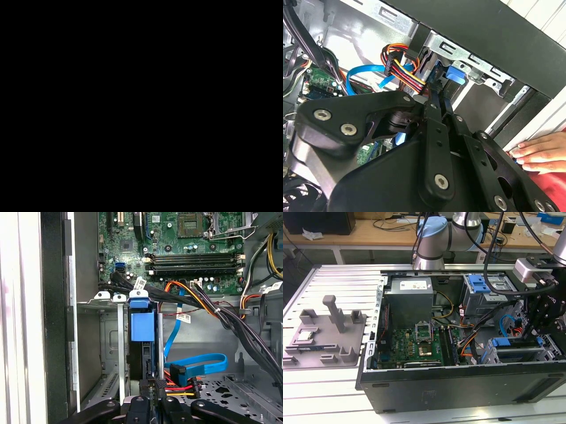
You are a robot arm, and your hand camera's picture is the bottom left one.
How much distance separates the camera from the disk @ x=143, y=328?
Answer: approx. 0.16 m
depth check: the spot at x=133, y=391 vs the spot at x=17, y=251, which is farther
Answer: the spot at x=17, y=251
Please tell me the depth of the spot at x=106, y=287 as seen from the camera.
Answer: approx. 0.26 m
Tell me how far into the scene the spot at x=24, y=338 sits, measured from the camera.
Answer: approx. 0.34 m
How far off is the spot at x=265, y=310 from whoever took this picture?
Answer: approx. 0.23 m
